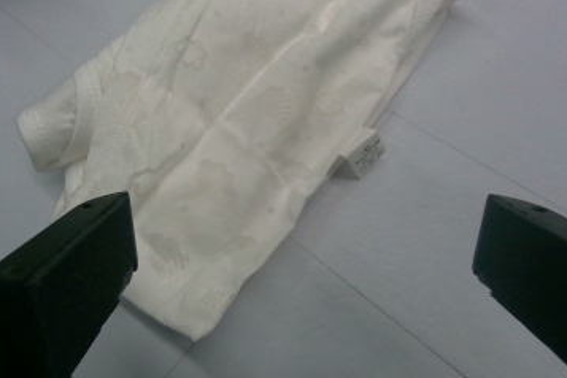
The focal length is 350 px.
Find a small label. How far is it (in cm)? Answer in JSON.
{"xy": [364, 154], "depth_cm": 17.2}
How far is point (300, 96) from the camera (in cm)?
16.7
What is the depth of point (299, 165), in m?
0.17
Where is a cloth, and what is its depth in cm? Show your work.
Pixel: (245, 132)
Edge pixels: (134, 24), (326, 177)
Size in the image = sqrt((326 - 134)**2 + (177 - 24)**2) = 246 px
True size ~ 11.9 cm
Depth = focal length * true size / size in the image = 350 * 11.9 / 246 = 16.9 cm
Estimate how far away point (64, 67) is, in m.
0.22
